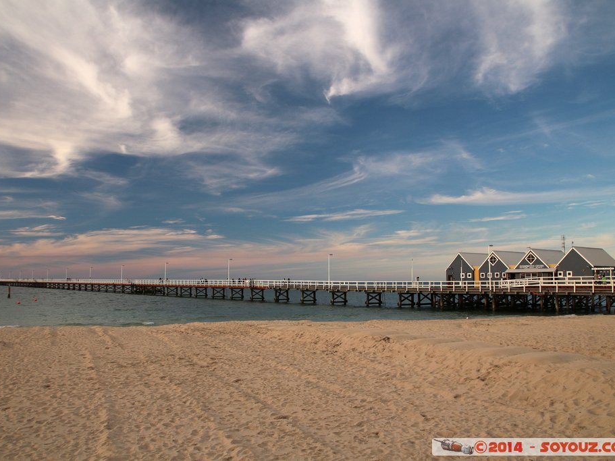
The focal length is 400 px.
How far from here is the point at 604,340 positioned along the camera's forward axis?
15.2 metres

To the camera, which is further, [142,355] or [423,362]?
[142,355]

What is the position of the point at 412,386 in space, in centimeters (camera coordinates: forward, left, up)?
(960, -250, -373)

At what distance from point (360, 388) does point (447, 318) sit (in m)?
29.3

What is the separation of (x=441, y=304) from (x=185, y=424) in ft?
145

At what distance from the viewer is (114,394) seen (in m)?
9.18

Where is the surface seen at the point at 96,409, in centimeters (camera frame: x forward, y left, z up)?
(816, 440, -373)

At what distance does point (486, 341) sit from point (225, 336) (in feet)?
36.0

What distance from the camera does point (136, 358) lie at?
13214mm

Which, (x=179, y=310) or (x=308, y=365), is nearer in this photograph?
(x=308, y=365)

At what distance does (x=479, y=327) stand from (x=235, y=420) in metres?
17.1

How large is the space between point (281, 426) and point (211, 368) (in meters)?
5.14

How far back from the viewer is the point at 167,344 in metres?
16.1

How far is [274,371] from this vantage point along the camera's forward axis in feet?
37.1

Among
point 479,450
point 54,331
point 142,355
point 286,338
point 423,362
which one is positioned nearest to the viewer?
point 479,450

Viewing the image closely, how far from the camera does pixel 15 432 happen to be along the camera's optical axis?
6.92 m

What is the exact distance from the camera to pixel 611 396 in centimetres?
765

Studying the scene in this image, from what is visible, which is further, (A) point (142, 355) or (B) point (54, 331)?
(B) point (54, 331)

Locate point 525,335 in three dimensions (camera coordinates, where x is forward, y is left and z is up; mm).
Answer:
(16347, -8746, -4250)

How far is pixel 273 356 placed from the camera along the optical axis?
44.0 feet

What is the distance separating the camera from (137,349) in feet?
48.4

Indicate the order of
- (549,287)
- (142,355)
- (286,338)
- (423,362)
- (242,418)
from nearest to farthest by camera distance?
(242,418)
(423,362)
(142,355)
(286,338)
(549,287)

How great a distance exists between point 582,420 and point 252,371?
767cm
